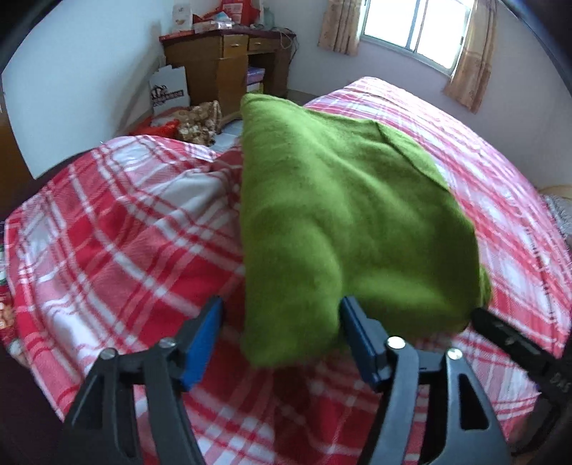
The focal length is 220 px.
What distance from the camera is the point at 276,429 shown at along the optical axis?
0.319ft

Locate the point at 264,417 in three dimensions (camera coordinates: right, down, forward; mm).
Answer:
(-8, 97, 93)

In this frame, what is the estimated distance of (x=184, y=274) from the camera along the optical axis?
13.2 cm

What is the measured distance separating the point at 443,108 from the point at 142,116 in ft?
8.557

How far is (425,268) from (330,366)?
9.2 centimetres

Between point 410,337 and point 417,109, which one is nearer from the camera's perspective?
point 410,337

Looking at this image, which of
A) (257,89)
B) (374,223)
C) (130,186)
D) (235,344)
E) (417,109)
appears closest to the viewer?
(235,344)

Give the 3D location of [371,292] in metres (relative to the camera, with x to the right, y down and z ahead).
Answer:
(0.054, 0.029, 0.118)

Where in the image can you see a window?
(414, 28)

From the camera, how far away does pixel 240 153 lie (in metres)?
0.235

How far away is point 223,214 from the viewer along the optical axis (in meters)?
0.167

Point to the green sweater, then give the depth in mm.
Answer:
(343, 214), 129 mm

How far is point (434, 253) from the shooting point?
0.418 ft

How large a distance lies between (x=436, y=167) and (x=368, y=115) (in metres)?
0.296

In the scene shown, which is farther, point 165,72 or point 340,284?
point 165,72

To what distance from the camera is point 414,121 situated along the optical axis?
17.69 inches

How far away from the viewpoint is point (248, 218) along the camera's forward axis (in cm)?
12.4

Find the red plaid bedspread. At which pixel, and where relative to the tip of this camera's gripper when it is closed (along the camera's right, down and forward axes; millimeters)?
(125, 250), offset (-117, -30, 6)

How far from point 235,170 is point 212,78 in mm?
1399

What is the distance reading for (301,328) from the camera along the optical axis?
0.311 feet

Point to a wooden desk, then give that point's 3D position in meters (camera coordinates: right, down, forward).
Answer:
(228, 64), at (-0.333, -1.180, 1.053)
